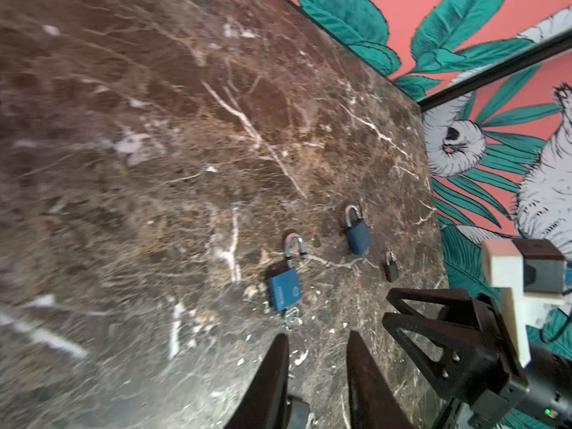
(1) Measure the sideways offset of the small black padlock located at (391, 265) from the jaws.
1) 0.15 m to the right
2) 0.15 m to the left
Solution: 1
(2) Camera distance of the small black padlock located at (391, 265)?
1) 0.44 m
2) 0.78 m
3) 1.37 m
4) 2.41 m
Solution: 1
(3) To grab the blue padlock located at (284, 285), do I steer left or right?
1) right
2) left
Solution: 2
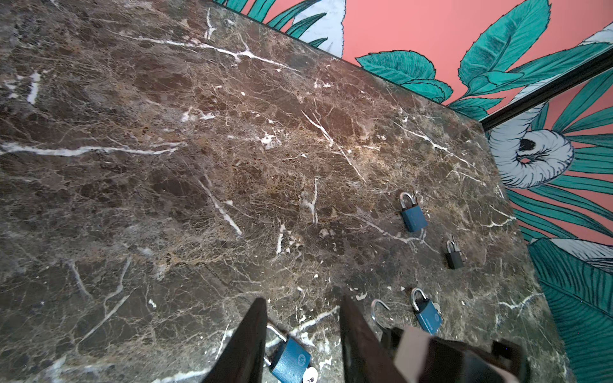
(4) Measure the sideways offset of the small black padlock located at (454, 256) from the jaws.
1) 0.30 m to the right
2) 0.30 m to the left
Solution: 1
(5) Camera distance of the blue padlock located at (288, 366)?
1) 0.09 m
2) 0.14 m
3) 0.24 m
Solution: 3
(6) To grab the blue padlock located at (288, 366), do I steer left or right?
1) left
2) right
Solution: 1
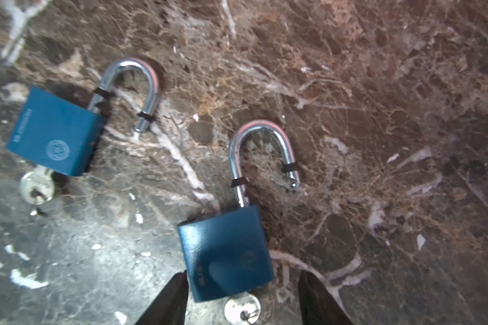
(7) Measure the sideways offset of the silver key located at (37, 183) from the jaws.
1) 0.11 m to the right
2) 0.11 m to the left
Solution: 2
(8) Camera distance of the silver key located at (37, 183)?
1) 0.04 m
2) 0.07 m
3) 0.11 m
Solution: 3
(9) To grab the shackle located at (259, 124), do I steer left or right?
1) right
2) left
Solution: 1
